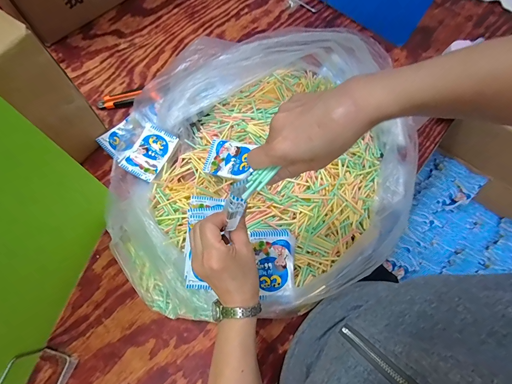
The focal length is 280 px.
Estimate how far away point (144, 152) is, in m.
0.548
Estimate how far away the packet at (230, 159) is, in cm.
51.7
